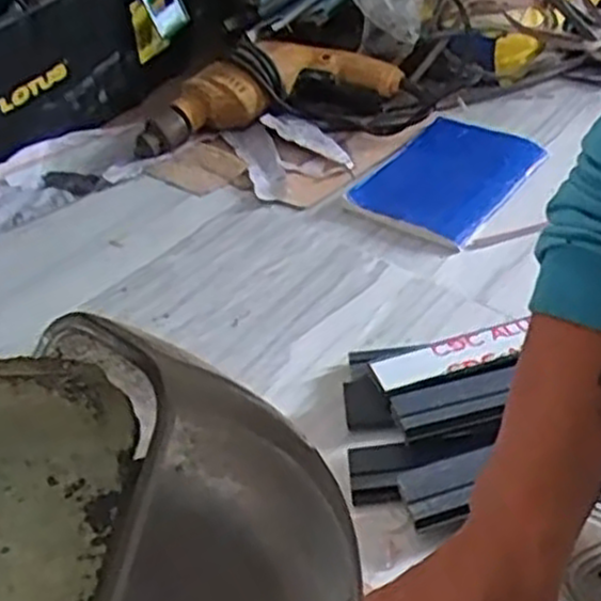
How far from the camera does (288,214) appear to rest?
0.91m

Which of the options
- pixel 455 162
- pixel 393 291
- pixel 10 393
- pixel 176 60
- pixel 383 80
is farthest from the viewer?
pixel 176 60

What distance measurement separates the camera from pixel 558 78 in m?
1.08

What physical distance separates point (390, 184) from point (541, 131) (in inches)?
8.90

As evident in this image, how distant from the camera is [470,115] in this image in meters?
1.03

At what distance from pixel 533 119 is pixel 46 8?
1.890ft

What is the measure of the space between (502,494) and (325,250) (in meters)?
0.52

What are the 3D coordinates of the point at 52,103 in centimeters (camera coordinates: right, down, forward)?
(-28.5, -22.9, 99.2)

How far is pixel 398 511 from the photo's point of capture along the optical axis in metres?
0.60

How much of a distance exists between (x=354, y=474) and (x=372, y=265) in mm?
264

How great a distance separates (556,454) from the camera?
0.35m

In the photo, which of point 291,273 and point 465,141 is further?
point 465,141

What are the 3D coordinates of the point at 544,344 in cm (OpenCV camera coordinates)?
(11.2, 2.0, 37.4)

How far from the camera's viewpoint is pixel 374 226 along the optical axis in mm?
875

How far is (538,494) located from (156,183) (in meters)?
0.72

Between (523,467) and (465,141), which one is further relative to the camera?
(465,141)

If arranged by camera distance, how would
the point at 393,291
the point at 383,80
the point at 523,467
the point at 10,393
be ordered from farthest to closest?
the point at 383,80, the point at 393,291, the point at 523,467, the point at 10,393

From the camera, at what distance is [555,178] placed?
0.90 m

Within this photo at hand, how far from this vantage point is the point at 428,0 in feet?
3.47

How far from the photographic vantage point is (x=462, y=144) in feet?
3.15

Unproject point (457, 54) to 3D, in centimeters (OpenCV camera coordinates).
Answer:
(19.7, -30.8, 103.0)

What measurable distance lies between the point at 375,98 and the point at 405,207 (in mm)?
223

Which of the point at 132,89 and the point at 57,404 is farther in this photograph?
the point at 132,89
